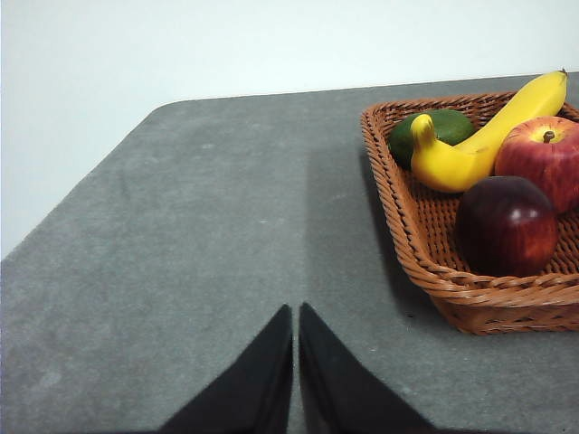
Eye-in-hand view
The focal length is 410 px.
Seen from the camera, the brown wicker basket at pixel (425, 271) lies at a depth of 214mm.
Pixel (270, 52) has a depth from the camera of 680mm.
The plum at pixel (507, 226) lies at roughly 251mm from the camera.
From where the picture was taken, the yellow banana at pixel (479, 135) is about 370mm away.
